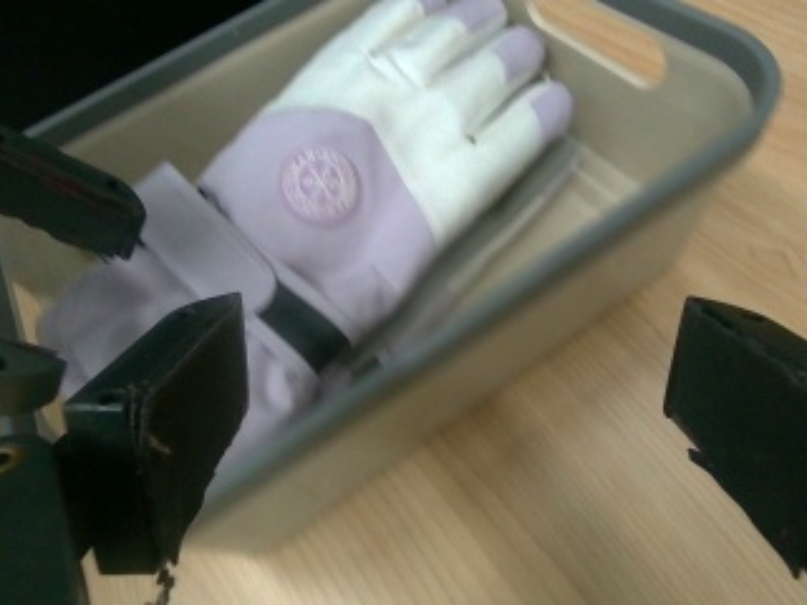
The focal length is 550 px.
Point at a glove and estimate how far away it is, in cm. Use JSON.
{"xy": [412, 119], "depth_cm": 21.2}
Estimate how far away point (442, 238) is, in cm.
20.4
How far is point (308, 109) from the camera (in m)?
0.210
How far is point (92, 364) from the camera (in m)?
0.183
